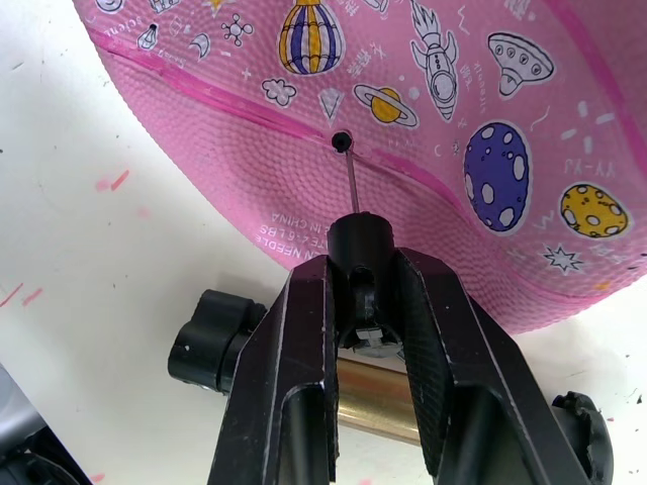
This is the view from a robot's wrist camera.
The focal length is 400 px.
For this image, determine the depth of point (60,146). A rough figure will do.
9 inches
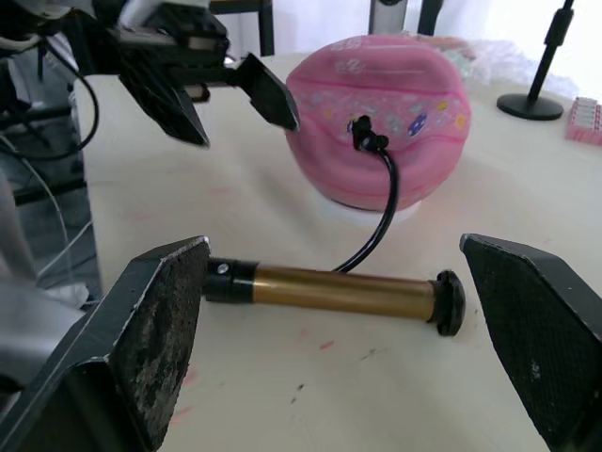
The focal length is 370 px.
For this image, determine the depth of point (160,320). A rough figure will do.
3 inches
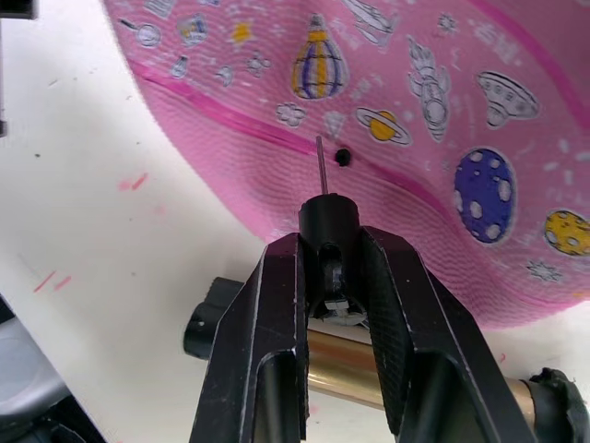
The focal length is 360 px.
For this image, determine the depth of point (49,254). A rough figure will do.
9 inches
